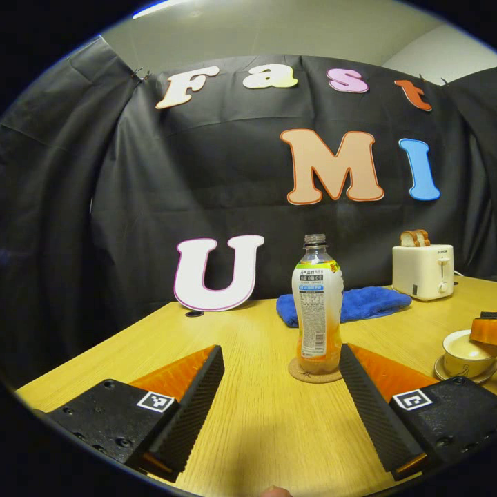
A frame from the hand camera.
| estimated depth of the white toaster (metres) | 0.450 |
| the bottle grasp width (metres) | 0.049 |
